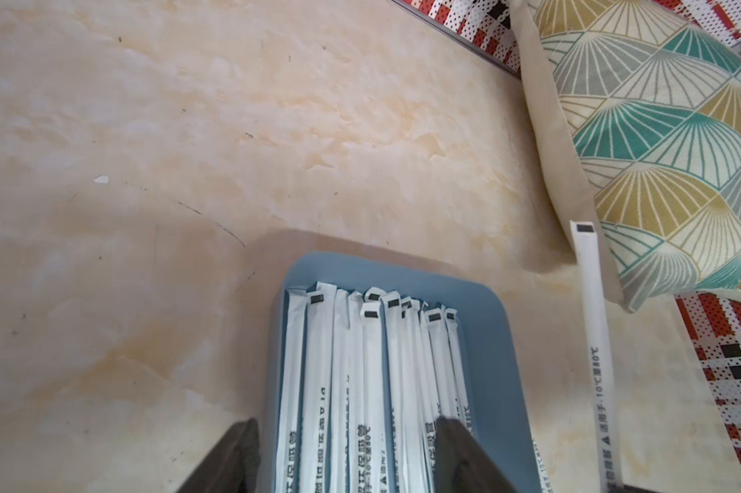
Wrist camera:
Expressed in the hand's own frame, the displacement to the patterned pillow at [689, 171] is 32 cm to the right, 0 cm up and 24 cm forward.
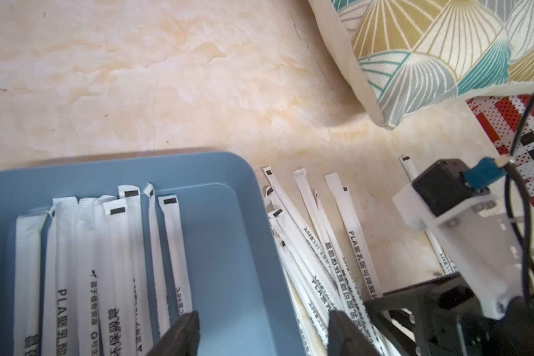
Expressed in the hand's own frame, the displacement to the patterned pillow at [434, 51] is 16 cm to the right, 11 cm up and 18 cm forward.
